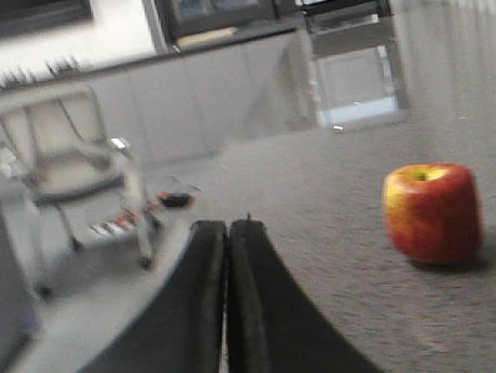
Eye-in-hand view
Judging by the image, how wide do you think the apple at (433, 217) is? 6.2 centimeters
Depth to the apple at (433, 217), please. 41.3 centimeters
